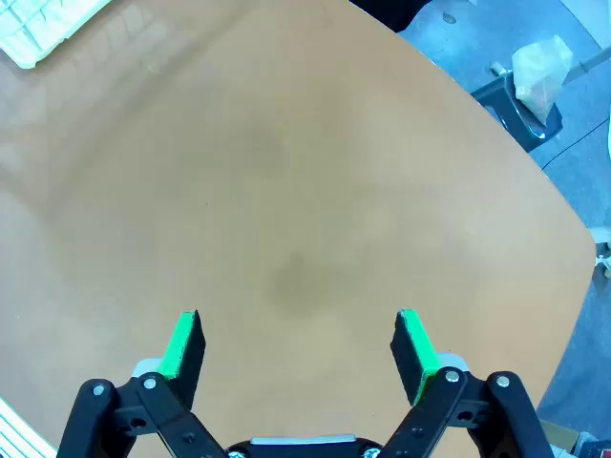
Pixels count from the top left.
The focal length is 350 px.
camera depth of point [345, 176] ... 32.8 cm
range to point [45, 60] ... 28.0 cm
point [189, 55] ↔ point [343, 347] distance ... 32.9 cm
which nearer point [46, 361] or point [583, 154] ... point [46, 361]
